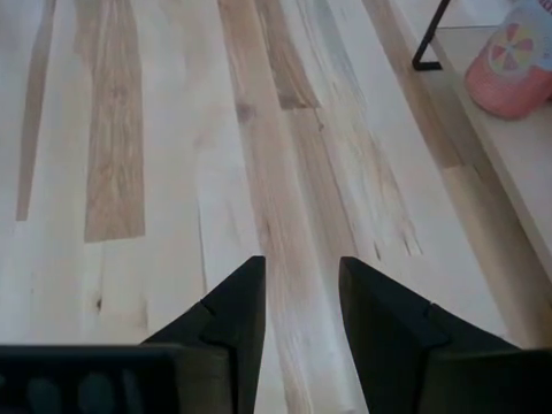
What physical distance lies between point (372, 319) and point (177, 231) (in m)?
0.240

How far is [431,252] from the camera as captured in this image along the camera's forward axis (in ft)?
1.016

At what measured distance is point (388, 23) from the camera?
44.1 centimetres

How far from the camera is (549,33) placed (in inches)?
9.94

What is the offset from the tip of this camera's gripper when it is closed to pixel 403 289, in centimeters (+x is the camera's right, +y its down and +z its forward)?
(2.0, -0.1, -2.7)

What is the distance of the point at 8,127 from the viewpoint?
13.06 inches

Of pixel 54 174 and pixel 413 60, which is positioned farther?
pixel 413 60

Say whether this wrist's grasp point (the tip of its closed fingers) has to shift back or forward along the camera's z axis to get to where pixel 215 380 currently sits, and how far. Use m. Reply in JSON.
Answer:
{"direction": "back", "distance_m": 0.061}

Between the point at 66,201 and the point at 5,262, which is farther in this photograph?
the point at 66,201

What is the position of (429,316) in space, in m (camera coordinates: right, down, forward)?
(0.028, 0.020, 0.069)

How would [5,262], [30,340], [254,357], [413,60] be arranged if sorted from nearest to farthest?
[254,357]
[30,340]
[5,262]
[413,60]

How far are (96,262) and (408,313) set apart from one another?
0.267m

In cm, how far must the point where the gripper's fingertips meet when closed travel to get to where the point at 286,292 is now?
18.0

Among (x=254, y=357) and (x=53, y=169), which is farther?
(x=53, y=169)

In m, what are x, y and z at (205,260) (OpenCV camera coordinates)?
(-0.055, 0.042, 0.289)

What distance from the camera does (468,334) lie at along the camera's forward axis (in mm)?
63

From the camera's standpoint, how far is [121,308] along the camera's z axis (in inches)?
10.50

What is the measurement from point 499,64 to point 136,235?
0.313 m

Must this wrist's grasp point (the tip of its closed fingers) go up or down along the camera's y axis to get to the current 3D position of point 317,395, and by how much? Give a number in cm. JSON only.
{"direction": "down", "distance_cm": 10.9}

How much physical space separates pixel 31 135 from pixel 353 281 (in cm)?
34.9

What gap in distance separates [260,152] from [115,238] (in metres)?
0.144

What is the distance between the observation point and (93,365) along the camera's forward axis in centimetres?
3.3

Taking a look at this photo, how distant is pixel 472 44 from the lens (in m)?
0.364

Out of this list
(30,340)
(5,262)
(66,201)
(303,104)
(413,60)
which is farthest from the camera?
(413,60)

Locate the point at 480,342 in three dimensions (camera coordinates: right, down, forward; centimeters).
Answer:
(3.3, 2.2, 6.1)

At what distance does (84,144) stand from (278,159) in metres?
0.175

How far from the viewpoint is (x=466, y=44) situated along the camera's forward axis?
1.193ft
